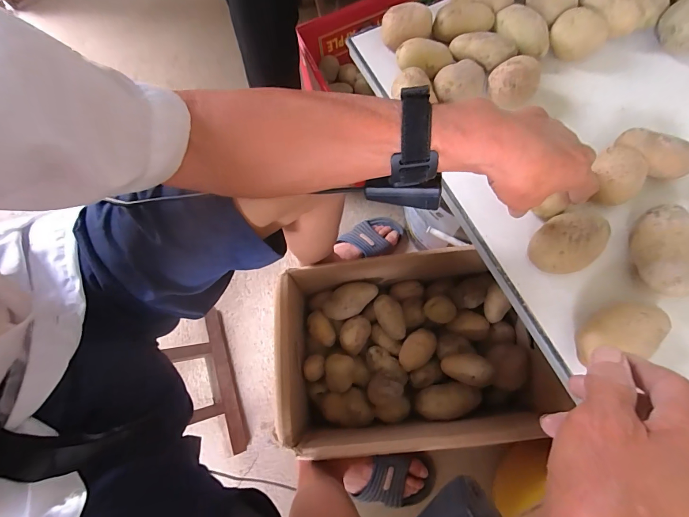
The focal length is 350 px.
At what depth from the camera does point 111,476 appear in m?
0.335

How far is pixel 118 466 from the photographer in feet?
1.124

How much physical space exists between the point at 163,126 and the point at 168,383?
318mm

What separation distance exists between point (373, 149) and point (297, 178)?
0.209 ft

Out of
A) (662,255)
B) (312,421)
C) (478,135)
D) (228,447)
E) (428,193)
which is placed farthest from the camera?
(228,447)

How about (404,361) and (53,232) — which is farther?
(404,361)

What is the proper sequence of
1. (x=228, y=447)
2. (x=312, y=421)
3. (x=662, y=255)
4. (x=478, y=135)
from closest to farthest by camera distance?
(x=478, y=135), (x=662, y=255), (x=312, y=421), (x=228, y=447)

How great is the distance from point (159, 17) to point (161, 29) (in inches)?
2.05

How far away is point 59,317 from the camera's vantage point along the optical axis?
0.346m

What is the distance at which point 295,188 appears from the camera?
0.291 metres

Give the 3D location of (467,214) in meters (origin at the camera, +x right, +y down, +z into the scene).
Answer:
(0.143, -0.051, 0.410)

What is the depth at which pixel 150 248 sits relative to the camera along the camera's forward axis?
1.165 ft

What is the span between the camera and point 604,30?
17.63 inches

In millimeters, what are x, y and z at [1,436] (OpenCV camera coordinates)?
(-278, 145, 285)

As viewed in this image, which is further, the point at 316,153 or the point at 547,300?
the point at 547,300

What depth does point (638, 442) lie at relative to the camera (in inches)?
6.68

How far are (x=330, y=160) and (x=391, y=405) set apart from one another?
0.452 metres

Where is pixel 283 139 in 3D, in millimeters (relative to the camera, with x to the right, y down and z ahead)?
(-45, -87, 258)

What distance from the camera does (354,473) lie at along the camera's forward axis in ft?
2.055

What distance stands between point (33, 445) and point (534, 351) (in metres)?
0.644

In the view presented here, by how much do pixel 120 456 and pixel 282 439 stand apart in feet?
0.669

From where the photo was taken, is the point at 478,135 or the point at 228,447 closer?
the point at 478,135

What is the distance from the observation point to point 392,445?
19.13 inches
